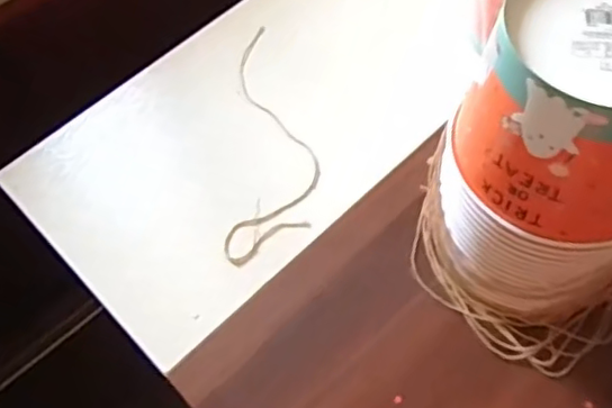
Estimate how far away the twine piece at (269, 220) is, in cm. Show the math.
Endpoints: (262, 26), (242, 268)
Physical span ≈ 24.3 cm
Apparent span = √((262 - 242)² + (268 - 26)²) = 243 px
Focal length ≈ 670 px
Depth = focal length · physical span / apparent span = 670 · 24.3 / 243 = 67.0 cm
